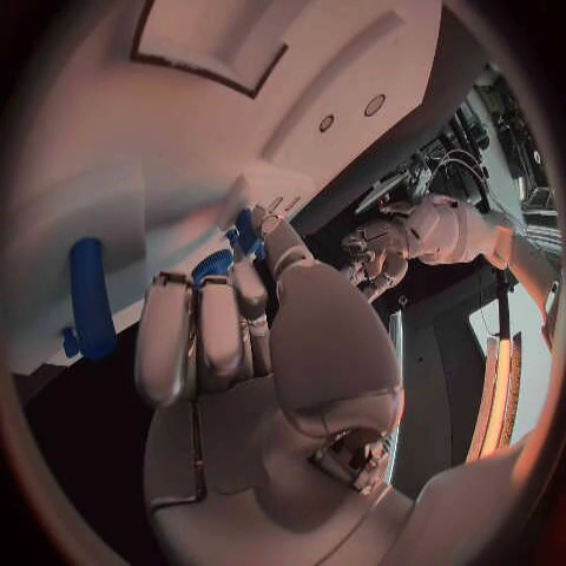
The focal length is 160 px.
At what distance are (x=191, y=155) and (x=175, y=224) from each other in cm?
4.7

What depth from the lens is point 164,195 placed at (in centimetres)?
6.9

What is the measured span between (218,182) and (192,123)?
43 millimetres

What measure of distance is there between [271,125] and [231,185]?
0.144 feet

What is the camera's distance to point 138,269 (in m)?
0.098

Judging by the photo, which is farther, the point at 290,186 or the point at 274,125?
the point at 290,186

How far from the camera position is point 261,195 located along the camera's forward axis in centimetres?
13.2

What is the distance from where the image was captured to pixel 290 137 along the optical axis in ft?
0.282

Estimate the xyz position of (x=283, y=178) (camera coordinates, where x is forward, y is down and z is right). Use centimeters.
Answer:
(13.3, -7.6, 0.4)

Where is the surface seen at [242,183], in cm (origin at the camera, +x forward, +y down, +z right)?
(10.7, -5.8, -2.7)

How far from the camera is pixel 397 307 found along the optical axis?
2213 mm

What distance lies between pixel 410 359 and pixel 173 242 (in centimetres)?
248.4

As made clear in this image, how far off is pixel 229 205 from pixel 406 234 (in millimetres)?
283

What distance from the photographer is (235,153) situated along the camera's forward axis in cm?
8.0

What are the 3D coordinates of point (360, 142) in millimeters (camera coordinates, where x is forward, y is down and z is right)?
(138, -126, 91)

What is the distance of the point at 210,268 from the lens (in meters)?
0.188

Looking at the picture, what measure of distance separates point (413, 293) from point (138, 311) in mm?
2935

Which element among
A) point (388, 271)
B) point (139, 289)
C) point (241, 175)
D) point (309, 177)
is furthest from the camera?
point (388, 271)

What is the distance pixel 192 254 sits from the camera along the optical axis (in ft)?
0.502

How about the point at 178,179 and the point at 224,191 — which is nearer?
the point at 178,179

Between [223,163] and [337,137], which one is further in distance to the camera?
[337,137]

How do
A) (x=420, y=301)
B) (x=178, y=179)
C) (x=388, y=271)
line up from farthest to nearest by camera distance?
(x=420, y=301) → (x=388, y=271) → (x=178, y=179)

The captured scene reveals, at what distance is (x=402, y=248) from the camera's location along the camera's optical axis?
9.02 inches
